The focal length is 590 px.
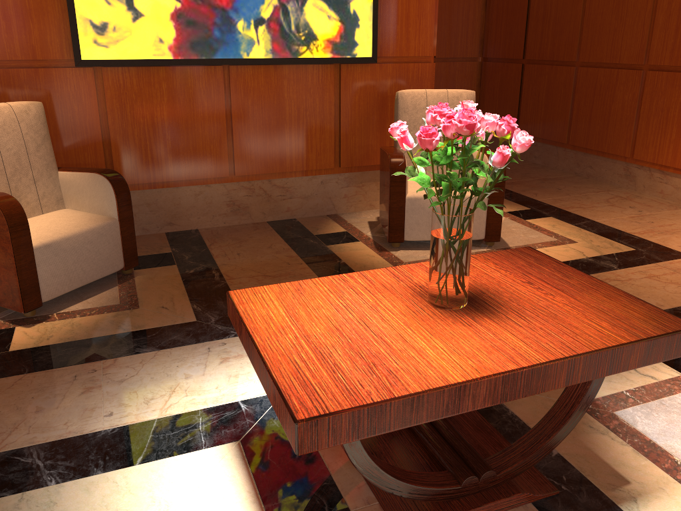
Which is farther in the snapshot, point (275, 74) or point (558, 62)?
point (558, 62)

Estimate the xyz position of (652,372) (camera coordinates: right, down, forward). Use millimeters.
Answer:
(1269, 573, 2395)

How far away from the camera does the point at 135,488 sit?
1.77 metres

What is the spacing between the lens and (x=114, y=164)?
3.84 metres

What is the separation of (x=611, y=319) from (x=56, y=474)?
5.68 feet

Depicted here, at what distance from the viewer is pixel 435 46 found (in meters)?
4.48

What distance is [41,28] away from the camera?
11.4 feet

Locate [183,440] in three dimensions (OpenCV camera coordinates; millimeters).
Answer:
(-527, 703, 1984)

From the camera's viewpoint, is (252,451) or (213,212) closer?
(252,451)

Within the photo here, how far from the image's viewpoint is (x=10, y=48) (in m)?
3.45

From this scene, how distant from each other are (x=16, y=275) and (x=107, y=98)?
1.43m

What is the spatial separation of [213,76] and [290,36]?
1.91 ft

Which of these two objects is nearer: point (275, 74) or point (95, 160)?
point (95, 160)

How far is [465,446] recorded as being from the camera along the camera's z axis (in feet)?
5.86

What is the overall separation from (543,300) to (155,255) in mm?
2611

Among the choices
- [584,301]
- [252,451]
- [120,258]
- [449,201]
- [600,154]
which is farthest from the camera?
[600,154]

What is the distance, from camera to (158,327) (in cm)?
276

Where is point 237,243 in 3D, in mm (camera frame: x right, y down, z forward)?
(-686, 79, 3907)

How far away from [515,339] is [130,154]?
306cm

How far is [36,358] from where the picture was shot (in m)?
2.49

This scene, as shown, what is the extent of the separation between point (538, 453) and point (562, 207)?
11.0 feet

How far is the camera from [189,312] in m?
2.92

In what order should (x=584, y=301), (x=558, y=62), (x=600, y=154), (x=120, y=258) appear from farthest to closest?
1. (x=558, y=62)
2. (x=600, y=154)
3. (x=120, y=258)
4. (x=584, y=301)
